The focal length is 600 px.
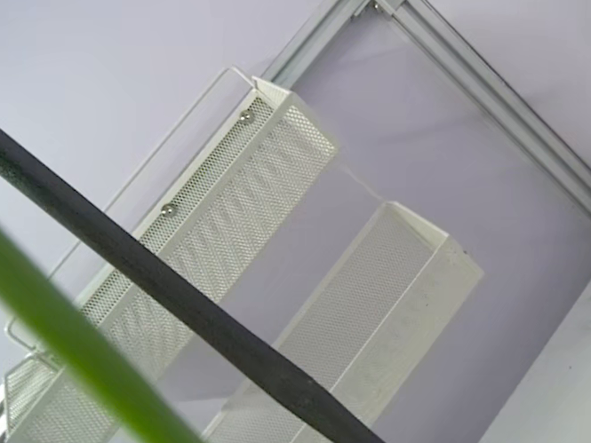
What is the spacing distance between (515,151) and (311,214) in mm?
241

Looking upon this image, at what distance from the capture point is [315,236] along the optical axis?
641mm

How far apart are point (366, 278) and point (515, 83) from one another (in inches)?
9.82

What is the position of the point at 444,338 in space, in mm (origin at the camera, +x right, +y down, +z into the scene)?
(171, 124, 655)

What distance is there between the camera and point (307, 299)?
0.62 meters

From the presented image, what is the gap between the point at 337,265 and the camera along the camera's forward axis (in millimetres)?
617

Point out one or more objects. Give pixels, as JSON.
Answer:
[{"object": "green stem", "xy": [43, 314]}]

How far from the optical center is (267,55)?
637 millimetres

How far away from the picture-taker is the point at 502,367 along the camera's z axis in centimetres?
65.4

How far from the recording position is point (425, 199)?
2.134ft

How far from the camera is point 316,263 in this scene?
2.106 ft

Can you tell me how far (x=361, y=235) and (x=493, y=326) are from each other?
0.19 metres

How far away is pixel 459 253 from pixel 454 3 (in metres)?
0.24

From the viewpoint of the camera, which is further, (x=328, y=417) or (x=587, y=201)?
(x=587, y=201)

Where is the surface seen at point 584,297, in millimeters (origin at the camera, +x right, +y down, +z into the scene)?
(315, 78, 601)

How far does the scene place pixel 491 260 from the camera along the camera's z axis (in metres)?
0.65
